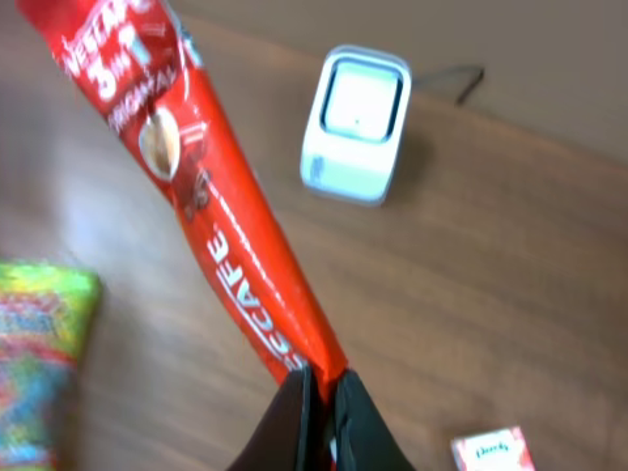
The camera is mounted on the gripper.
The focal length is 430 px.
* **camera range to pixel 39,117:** 47.0 centimetres.
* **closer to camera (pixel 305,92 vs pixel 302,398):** Pixel 302,398.
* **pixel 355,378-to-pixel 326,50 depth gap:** 46.0 centimetres.
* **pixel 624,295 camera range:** 41.8 centimetres.
